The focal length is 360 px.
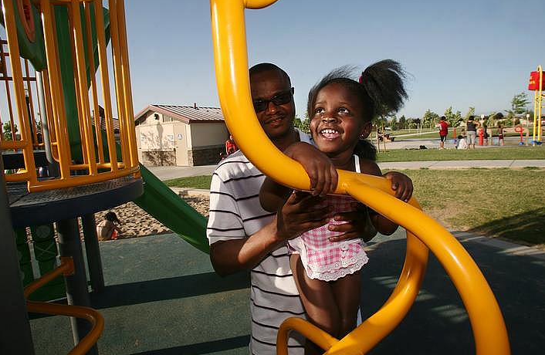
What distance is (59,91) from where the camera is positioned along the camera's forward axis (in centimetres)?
128

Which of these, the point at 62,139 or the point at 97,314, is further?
the point at 97,314

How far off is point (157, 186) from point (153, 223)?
399 centimetres

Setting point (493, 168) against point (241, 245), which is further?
point (493, 168)

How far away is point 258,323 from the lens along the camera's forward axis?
4.70 ft

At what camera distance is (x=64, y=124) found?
129 cm

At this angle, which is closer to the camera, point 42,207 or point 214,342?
point 42,207

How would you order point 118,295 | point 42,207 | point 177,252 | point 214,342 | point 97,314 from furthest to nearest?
point 177,252, point 118,295, point 214,342, point 97,314, point 42,207

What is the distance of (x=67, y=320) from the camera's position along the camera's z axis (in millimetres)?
2945

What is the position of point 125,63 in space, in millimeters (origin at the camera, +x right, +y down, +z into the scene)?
(-728, -565, 1756)

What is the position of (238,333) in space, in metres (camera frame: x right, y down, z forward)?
(-0.25, 1.16, 2.68)

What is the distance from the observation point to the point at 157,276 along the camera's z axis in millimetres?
3786

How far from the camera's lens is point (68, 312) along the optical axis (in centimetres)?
177

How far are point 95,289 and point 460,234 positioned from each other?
4.31 meters

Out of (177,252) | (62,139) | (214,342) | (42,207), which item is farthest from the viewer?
(177,252)

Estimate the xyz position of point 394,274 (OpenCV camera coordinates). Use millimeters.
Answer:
(1187, 945, 3499)

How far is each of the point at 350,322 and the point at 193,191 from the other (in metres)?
7.82

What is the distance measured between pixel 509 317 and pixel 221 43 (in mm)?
3006

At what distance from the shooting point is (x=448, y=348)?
2322 millimetres

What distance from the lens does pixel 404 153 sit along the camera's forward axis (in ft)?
52.0

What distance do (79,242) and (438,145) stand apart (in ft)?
70.9

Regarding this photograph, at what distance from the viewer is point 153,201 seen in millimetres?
2906

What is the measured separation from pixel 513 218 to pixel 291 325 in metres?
5.14
